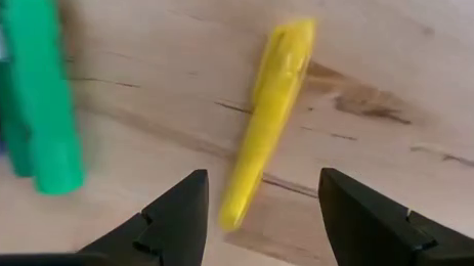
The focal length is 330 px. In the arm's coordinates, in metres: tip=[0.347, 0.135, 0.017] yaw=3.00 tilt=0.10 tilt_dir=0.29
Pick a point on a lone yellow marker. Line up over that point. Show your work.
Lone yellow marker: at (268, 119)
Going straight down, the gripper lands at: (268, 147)
Error right in the image ≈ -0.001 m
Error up in the image ≈ 0.012 m
Image right, in the arm's axes = (cos(yaw), sin(yaw)) = (cos(3.00), sin(3.00)) = (-0.990, 0.141)
Image up, in the arm's axes = (-sin(yaw), cos(yaw)) = (-0.141, -0.990)
Move = error right × image right + error up × image up = -0.001 × (-0.990, 0.141) + 0.012 × (-0.141, -0.990) = (-0.001, -0.012) m
Target = tip + move = (0.347, 0.135) + (-0.001, -0.012) = (0.346, 0.123) m
Distance to move = √((-0.001)² + (-0.012)²) = 0.012 m
Already lined up (within 0.02 m)? 0.012 < 0.02, so yes
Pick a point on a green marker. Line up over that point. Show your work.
Green marker: at (31, 63)
Going straight down, the gripper lands at: (268, 147)
Error right in the image ≈ -0.079 m
Error up in the image ≈ 0.036 m
Image right, in the arm's axes = (cos(yaw), sin(yaw)) = (cos(3.00), sin(3.00)) = (-0.990, 0.141)
Image up, in the arm's axes = (-sin(yaw), cos(yaw)) = (-0.141, -0.990)
Move = error right × image right + error up × image up = -0.079 × (-0.990, 0.141) + 0.036 × (-0.141, -0.990) = (0.073, -0.047) m
Target = tip + move = (0.347, 0.135) + (0.073, -0.047) = (0.420, 0.088) m
Distance to move = √(0.073² + (-0.047)²) = 0.087 m
Already lined up (within 0.02 m)? 0.087 ≥ 0.02, so no
